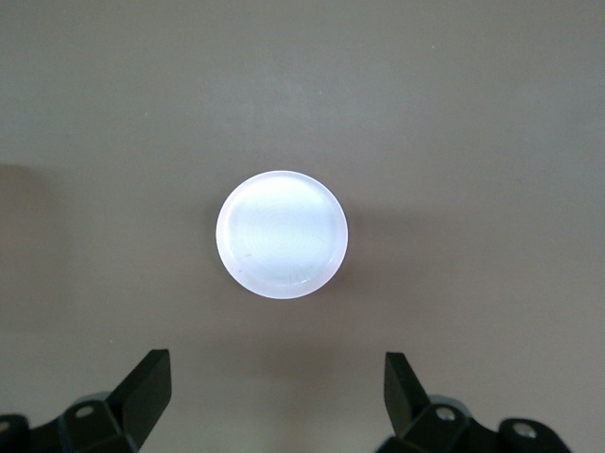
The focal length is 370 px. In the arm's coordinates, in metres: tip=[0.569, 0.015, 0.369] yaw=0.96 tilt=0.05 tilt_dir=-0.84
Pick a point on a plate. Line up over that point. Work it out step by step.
Plate: at (282, 233)
Spot straight below the gripper: (297, 226)
Offset right in the image ≈ -0.023 m
Offset up in the image ≈ -0.010 m
Image right, in the arm's axes = (cos(yaw), sin(yaw)) = (cos(0.96), sin(0.96)) = (0.574, 0.819)
Image up, in the arm's axes = (-sin(yaw), cos(yaw)) = (-0.819, 0.574)
Move = offset right · image right + offset up · image up = -0.023 · (0.574, 0.819) + (-0.010) · (-0.819, 0.574) = (-0.005, -0.025) m
Target = tip + move = (0.569, 0.015) + (-0.005, -0.025) = (0.564, -0.010) m
Length of the move = √((-0.005)² + (-0.025)²) = 0.025 m
Lined up already (within 0.02 m)? 0.025 ≥ 0.02, so no
